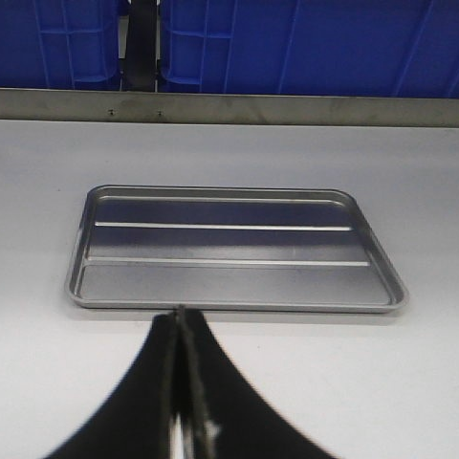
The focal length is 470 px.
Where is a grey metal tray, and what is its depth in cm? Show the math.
Position in the image: (159, 248)
Edge pixels: (75, 246), (382, 252)
Span in the image = √((382 - 75)² + (252 - 246)²) = 307 px
Physical span ≈ 23.8 cm
Distance = focal length · physical span / span in the image = 470 · 23.8 / 307 = 36.4 cm
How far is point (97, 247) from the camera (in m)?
0.370
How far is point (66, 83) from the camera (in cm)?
54.6
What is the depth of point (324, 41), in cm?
51.5
